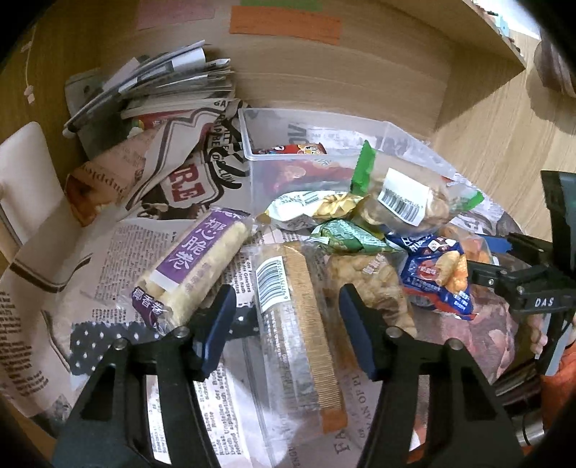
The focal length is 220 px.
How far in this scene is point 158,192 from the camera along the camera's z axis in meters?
0.218

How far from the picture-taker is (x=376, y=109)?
40.6cm

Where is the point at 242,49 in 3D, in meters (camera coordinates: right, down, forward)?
(-0.079, -0.321, 0.284)

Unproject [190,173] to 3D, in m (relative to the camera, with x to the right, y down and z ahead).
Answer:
(-0.120, -0.073, 0.249)

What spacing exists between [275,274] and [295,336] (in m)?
0.039

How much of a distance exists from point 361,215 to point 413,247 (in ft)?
0.155

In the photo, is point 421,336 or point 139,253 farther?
point 139,253

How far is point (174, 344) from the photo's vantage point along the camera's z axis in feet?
0.209

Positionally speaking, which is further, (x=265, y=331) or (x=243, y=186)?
(x=243, y=186)

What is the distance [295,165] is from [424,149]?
21.8cm

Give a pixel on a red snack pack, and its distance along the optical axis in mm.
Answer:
(292,148), 262 mm

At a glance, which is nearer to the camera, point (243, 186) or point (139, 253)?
point (139, 253)

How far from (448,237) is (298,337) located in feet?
0.440

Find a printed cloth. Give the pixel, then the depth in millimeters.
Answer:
(187, 162), 261 millimeters

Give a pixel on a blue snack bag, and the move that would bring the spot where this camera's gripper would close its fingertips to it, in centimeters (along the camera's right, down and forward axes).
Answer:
(436, 274), offset (10.4, -0.6, -0.3)

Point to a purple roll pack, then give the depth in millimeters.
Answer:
[194,266], 132 millimeters

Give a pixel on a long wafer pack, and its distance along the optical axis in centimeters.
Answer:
[299,324], 10.2 centimeters

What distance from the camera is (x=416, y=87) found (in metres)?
0.365

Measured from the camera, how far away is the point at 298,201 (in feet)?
0.529

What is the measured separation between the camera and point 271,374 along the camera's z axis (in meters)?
0.093

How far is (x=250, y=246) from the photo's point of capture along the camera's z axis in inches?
7.15

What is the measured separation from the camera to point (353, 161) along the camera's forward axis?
0.178 meters

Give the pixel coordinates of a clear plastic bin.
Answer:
[317,148]
